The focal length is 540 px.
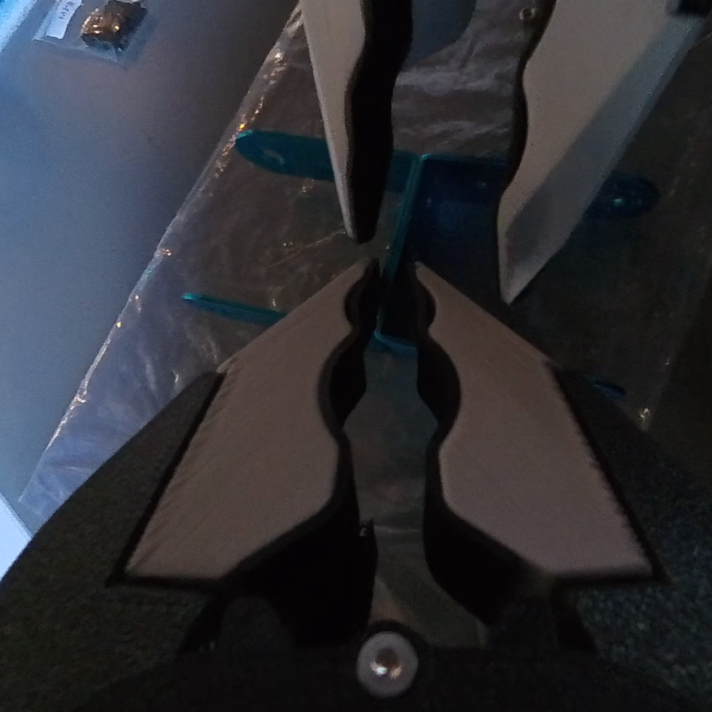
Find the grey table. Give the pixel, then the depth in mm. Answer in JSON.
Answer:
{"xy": [33, 205], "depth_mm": 232}

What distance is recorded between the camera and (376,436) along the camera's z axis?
16.3cm

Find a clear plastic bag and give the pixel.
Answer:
(199, 301)

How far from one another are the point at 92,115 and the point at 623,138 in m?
0.22

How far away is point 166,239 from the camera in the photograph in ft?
0.67

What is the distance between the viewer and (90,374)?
0.20 meters

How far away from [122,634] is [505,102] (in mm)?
173

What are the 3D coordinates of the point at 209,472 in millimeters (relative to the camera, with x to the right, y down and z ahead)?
(-20, 16, 79)

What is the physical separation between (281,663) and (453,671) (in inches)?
0.65

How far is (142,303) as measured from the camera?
7.98 inches

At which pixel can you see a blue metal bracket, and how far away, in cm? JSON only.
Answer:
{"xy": [452, 196], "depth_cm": 16.3}

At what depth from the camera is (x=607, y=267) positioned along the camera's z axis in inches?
5.87

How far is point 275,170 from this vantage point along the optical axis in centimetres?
18.8

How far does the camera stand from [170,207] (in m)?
0.21

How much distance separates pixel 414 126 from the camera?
0.18m

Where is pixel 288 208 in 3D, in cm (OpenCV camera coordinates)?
(-2.3, -5.4, 18.9)
